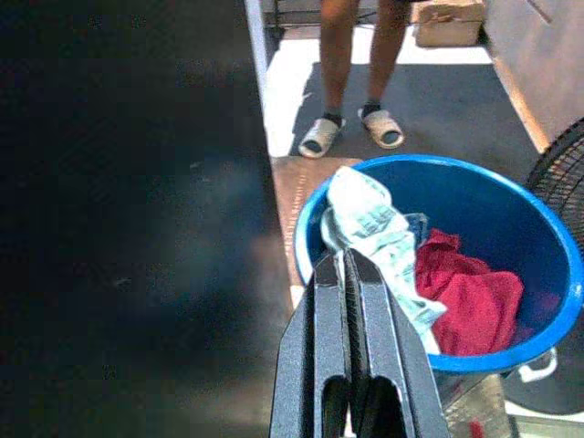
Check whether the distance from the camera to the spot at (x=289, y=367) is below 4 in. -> Yes
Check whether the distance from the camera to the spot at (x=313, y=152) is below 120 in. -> Yes
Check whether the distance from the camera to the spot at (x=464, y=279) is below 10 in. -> No
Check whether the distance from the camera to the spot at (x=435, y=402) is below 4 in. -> Yes
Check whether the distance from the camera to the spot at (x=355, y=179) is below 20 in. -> Yes
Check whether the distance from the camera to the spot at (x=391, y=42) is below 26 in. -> No
